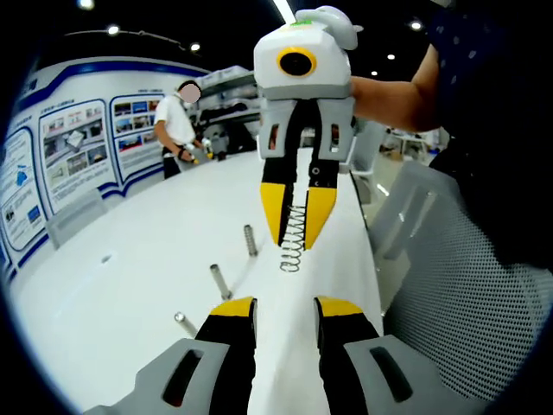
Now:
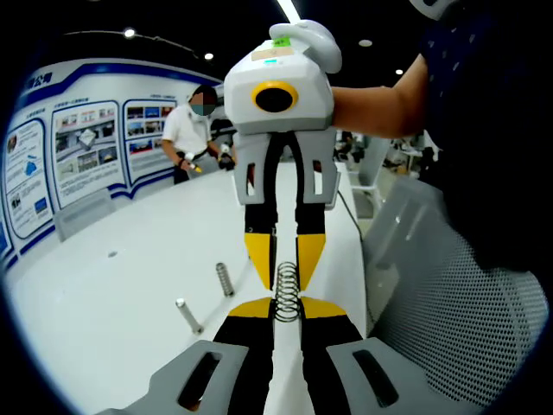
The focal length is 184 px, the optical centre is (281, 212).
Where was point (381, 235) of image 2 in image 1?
[387, 224]
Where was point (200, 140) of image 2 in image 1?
[191, 131]
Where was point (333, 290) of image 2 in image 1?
[342, 285]
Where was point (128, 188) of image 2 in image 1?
[119, 187]
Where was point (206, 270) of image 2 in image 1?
[202, 271]
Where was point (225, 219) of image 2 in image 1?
[220, 212]
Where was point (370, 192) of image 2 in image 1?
[367, 177]
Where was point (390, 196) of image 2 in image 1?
[397, 183]
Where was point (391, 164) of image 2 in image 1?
[385, 148]
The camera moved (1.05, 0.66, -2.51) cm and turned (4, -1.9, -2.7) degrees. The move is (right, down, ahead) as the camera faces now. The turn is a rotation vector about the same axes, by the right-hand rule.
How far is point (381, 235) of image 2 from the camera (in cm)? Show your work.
Same point in image 1: (387, 224)
Lens distortion: too large to triangulate
Depth ≈ 29.6 cm
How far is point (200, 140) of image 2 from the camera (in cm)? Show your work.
Same point in image 1: (191, 131)
Lens distortion: too large to triangulate
Depth ≈ 133.7 cm
